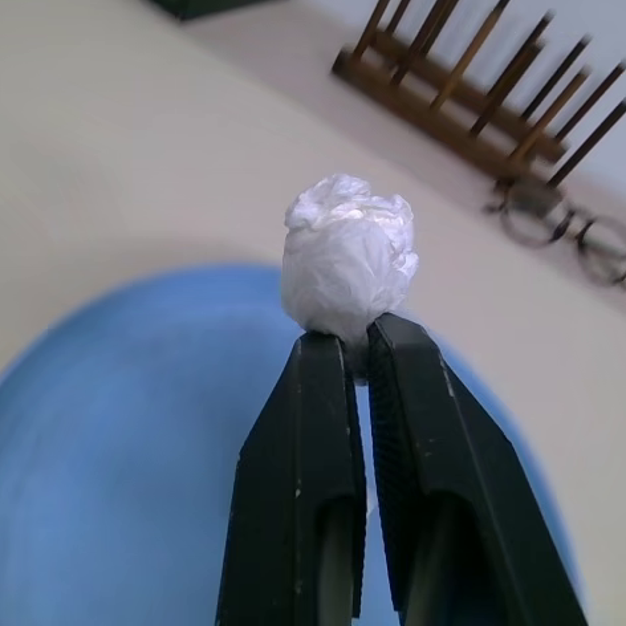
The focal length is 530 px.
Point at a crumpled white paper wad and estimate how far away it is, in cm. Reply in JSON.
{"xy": [349, 256], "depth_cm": 9.0}
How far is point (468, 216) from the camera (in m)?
0.39
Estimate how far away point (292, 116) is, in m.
0.38
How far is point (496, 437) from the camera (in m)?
0.07
